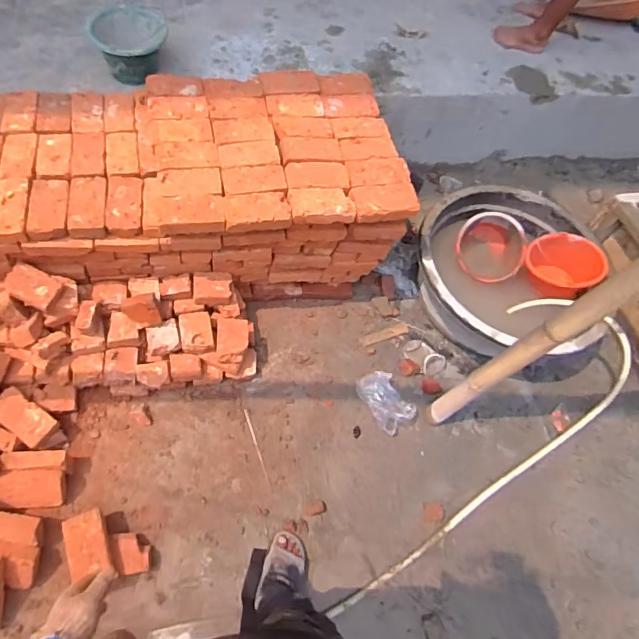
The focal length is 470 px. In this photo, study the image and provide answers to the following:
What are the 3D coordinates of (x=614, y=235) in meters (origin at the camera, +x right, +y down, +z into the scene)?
(1.175, -0.348, 2.109)

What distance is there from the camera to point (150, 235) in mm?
1384

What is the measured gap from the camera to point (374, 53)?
2.015 metres

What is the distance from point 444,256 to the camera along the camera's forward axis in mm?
2049

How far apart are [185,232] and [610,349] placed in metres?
1.607

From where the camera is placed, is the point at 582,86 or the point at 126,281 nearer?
the point at 126,281

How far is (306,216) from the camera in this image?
146.0 centimetres

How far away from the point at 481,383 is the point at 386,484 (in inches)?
18.98

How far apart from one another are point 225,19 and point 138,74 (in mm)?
573

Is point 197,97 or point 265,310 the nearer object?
point 197,97

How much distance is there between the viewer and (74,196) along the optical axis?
134.9 cm

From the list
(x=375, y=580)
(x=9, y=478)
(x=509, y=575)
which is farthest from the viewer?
(x=509, y=575)

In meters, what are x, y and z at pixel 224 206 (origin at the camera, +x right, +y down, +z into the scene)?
(-0.295, -0.345, 1.399)

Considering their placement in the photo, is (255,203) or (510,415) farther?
(510,415)

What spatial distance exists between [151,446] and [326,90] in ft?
4.564

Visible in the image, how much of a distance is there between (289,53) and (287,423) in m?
1.509

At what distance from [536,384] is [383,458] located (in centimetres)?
71.2

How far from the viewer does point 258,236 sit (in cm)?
149.6

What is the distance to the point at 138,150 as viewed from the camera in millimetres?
1491

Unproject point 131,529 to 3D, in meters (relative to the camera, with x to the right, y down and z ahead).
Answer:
(-0.588, 0.652, 1.408)

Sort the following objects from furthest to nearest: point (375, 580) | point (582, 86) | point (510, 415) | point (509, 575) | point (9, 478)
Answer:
point (582, 86), point (510, 415), point (509, 575), point (375, 580), point (9, 478)

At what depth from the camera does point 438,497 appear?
5.613 feet

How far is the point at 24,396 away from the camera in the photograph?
1411mm
